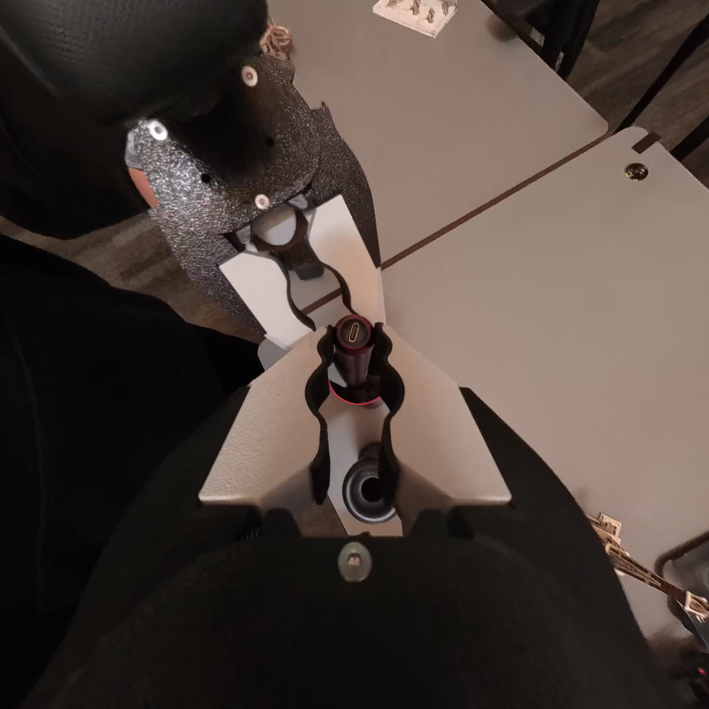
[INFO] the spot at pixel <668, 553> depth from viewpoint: 0.383 metres
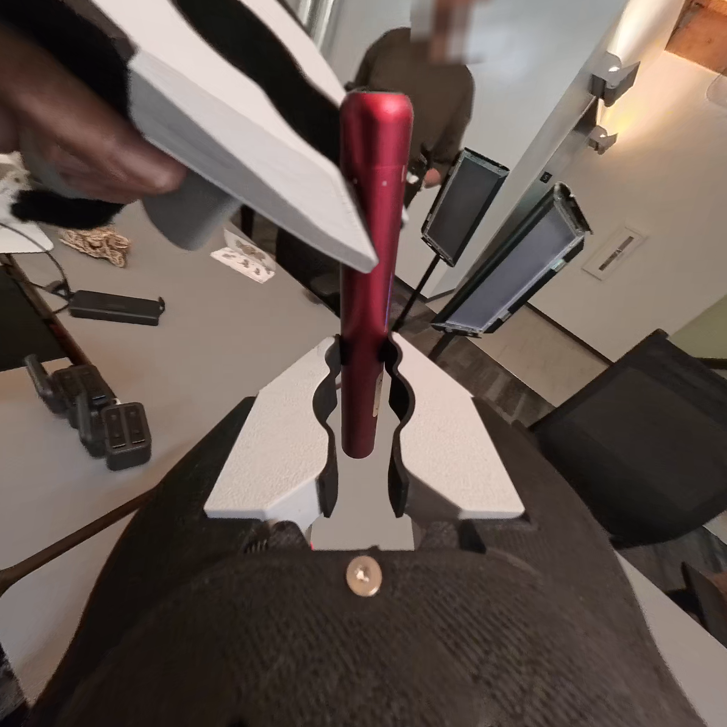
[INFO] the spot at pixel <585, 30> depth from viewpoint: 2.001 metres
